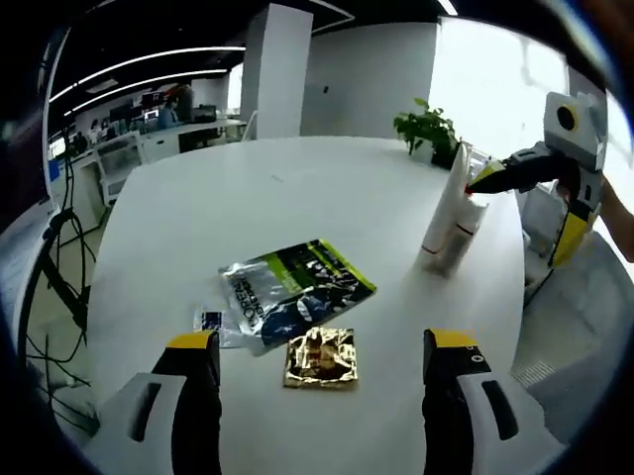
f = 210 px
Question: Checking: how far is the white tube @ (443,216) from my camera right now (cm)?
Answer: 23.1

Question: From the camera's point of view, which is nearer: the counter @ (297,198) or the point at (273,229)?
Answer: point at (273,229)

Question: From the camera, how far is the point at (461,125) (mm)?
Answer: 1742

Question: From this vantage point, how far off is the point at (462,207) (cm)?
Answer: 22.4

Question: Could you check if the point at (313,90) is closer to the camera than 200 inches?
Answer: Yes.

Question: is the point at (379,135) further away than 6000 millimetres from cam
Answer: No.

